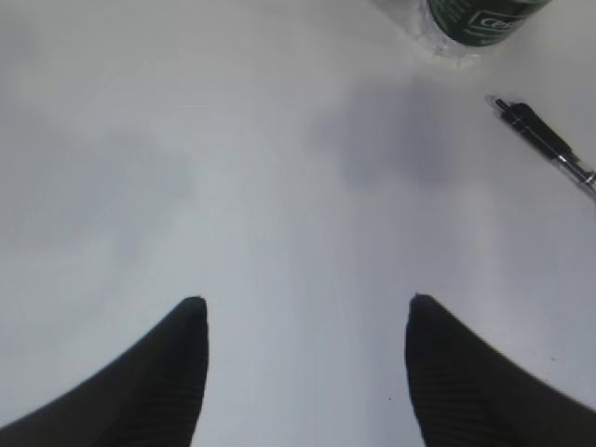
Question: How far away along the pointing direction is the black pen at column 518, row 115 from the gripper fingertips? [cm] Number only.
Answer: 19.3

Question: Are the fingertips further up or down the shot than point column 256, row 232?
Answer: down

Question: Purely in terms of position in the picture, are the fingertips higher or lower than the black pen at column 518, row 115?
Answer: lower

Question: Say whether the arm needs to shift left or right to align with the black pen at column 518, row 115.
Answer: right

